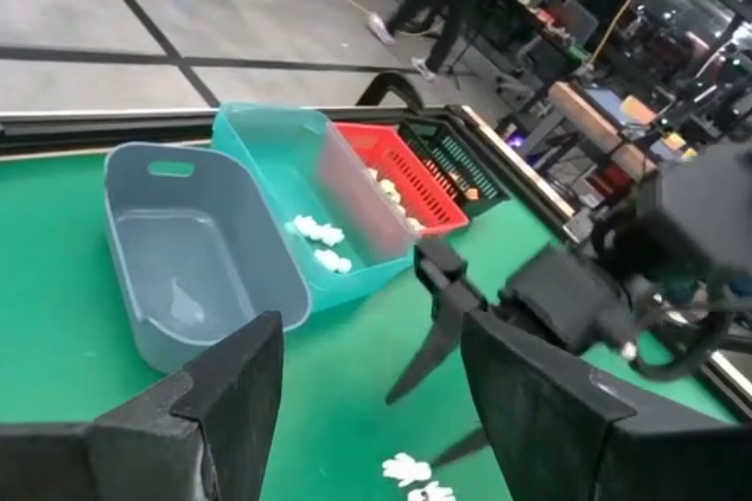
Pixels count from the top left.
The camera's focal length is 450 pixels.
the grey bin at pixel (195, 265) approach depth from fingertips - 0.215 metres.
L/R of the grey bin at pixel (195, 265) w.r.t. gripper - Left.
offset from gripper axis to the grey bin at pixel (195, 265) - Left 0.112 metres, down 0.066 metres.
